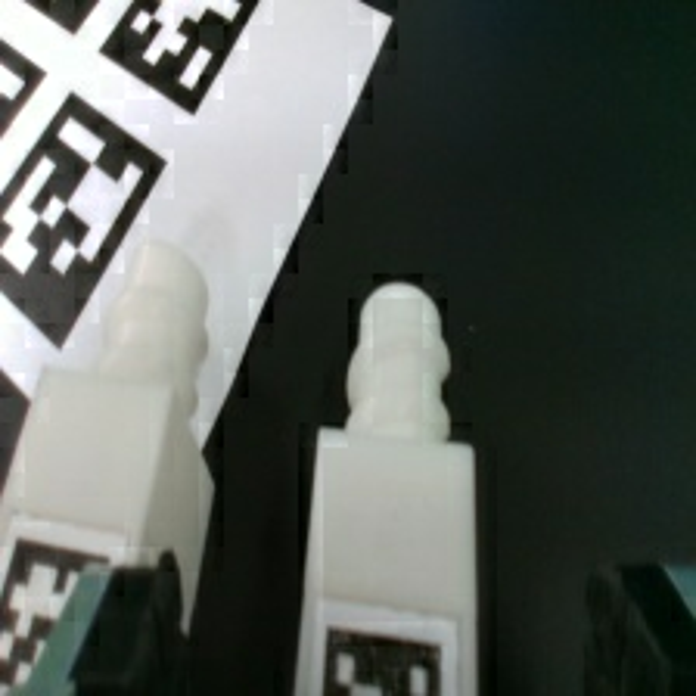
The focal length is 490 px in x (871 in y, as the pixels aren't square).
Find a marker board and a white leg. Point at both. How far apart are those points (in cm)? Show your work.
Marker board: pixel (156, 125), depth ≈ 17.0 cm
White leg: pixel (393, 498), depth ≈ 8.8 cm
Gap across the image ≈ 9.5 cm
Depth gap = 17.0 − 8.8 = 8.2 cm
Total distance = √(gap across the image² + depth gap²) = √(9.5² + 8.2²) = 12.5 cm
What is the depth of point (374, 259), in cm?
14.7
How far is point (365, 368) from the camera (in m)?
0.107
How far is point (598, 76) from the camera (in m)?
0.166
